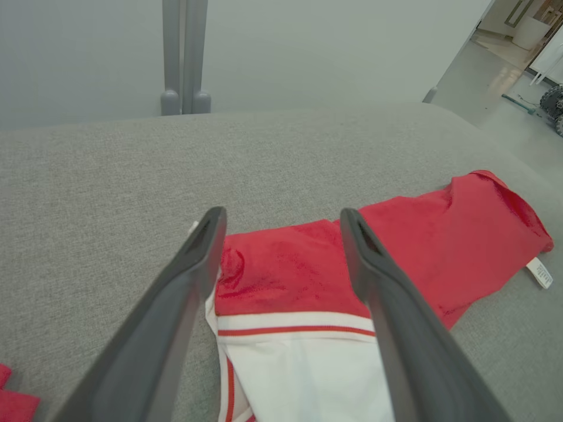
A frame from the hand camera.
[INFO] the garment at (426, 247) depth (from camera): 278 mm
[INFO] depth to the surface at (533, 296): 312 mm
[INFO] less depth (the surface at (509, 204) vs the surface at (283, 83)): the surface at (509, 204)
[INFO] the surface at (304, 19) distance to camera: 641 mm
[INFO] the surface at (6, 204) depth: 216 mm
